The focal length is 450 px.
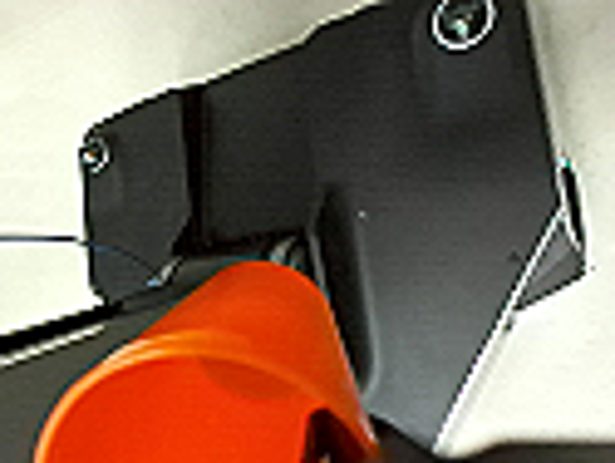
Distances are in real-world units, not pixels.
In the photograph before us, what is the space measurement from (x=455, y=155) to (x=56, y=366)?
0.38m

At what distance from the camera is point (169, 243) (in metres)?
0.61

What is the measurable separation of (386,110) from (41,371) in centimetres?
38.7

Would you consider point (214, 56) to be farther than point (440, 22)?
Yes

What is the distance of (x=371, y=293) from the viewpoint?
0.47m

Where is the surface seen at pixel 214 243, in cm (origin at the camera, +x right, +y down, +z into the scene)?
(-12.8, 1.7, 60.0)

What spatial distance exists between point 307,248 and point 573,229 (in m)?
0.25

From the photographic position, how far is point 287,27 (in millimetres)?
815

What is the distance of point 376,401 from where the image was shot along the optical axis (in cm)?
46.4

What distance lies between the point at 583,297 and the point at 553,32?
14.59 inches

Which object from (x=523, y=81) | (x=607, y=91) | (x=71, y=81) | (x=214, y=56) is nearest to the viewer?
(x=523, y=81)

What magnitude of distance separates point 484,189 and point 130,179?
490 mm

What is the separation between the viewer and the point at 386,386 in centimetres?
46.0

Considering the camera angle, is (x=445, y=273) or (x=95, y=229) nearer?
(x=445, y=273)

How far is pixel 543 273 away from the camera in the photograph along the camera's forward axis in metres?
0.42

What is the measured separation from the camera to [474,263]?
1.405 ft

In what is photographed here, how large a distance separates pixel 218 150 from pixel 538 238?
41.2 centimetres

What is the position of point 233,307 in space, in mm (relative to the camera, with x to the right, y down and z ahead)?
(-26, 26, 152)

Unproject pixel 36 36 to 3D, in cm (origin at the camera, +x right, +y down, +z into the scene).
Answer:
(-70.9, -51.2, 111.2)

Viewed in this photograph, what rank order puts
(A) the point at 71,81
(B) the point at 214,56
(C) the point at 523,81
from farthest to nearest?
(A) the point at 71,81, (B) the point at 214,56, (C) the point at 523,81

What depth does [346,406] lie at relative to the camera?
11.7 cm

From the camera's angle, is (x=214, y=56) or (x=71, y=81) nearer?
(x=214, y=56)

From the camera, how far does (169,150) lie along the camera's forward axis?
0.62 meters
